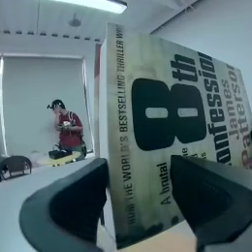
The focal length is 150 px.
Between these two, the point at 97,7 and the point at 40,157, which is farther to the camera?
the point at 40,157

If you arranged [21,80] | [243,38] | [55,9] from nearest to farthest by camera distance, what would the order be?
[243,38] → [55,9] → [21,80]

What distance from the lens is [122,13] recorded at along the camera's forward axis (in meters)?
2.025

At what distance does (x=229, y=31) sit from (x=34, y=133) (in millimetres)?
3766

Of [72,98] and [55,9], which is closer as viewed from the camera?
[55,9]

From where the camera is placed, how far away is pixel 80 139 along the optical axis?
2.667 metres

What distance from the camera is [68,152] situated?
6.807 ft

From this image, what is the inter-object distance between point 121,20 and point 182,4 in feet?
3.865

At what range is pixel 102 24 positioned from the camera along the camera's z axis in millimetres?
2337

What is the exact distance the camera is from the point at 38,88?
2720mm

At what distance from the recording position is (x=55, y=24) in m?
2.112

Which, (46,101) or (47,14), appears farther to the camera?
(46,101)

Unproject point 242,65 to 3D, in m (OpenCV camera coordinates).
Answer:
(1.481, -0.678, 1.400)

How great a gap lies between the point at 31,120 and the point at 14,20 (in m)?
1.895

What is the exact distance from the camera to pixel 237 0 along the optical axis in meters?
1.101

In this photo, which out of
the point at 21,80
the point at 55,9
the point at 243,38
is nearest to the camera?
the point at 243,38

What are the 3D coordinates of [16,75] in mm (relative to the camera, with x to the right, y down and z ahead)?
(-2216, -881, 2465)

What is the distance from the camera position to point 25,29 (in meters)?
2.056

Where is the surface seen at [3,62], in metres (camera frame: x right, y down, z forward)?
(-2.488, -1.082, 2.275)

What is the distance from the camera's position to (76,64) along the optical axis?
9.963ft

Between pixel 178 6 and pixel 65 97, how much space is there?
2.807m

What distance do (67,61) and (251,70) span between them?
3.389 m

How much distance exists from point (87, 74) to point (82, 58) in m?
0.390
